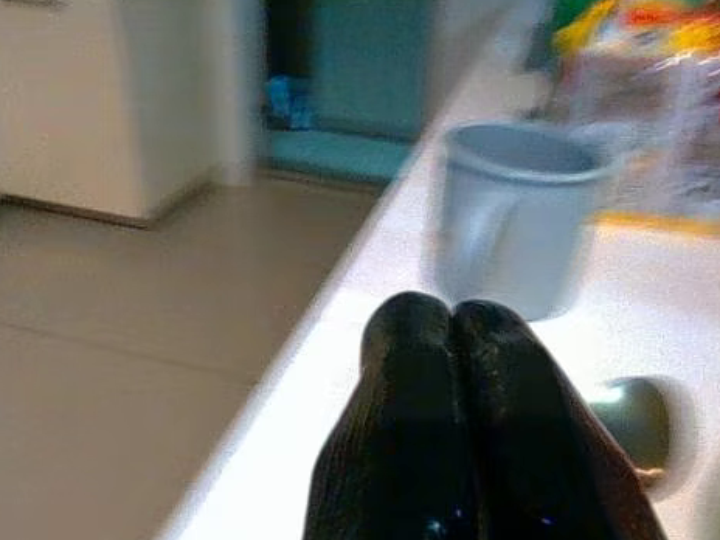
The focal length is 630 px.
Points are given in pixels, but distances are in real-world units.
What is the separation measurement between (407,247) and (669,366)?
16.0 cm

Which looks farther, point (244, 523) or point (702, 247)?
point (702, 247)

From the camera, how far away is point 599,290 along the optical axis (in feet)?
1.134

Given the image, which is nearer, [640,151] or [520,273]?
[520,273]

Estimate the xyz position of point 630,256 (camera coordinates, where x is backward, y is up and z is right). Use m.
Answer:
(-0.385, 0.008, 0.169)

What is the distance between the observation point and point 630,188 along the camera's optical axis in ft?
1.368

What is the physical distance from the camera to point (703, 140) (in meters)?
0.392

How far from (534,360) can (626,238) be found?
0.365 meters

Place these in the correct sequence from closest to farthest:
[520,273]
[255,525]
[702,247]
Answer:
[255,525], [520,273], [702,247]

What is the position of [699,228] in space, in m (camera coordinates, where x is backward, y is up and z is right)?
(-0.420, 0.028, 0.233)

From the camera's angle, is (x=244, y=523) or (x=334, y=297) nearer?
(x=244, y=523)

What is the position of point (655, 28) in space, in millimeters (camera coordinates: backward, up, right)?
(-397, 156, 191)

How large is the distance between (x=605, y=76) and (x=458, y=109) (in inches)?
10.82

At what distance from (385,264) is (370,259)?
0.034 feet

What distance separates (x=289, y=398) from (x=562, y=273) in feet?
0.478

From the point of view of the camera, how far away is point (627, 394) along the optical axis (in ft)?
0.816

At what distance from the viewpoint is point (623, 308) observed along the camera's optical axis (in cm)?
33.2

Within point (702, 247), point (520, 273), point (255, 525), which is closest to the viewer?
point (255, 525)

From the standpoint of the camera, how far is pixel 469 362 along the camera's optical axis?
0.082m

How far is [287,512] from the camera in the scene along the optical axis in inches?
8.22

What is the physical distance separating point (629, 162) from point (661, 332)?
143mm

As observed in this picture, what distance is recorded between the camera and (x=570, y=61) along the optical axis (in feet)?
1.343

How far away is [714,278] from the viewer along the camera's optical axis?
36.6 cm
